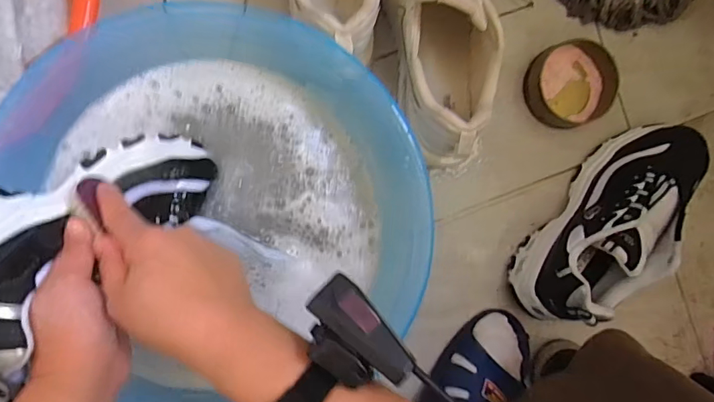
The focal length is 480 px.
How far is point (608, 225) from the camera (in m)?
0.483
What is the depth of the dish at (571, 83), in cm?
56.3
